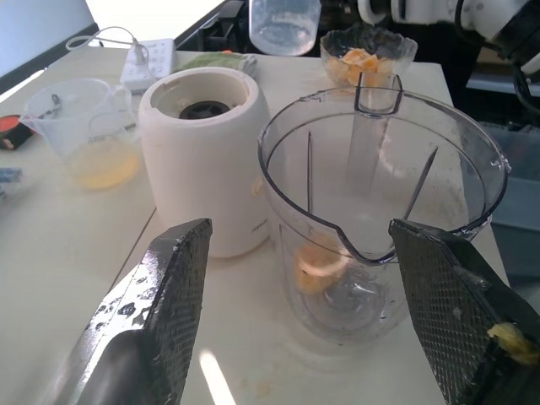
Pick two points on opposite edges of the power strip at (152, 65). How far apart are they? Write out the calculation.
Physical span ≈ 9.3 cm
Edge pixels: (123, 68), (175, 63)
Span in the image = √((175 - 123)² + (68 - 63)²) = 52 px
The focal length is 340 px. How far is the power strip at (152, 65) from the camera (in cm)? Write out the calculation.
Distance = focal length · physical span / span in the image = 340 · 9.3 / 52 = 60.8 cm
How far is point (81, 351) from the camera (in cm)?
5.4
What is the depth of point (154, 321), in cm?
5.7
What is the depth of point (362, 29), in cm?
60.3
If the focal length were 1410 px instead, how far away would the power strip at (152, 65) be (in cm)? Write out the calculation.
Distance = focal length · physical span / span in the image = 1410 · 9.3 / 52 = 252.2 cm
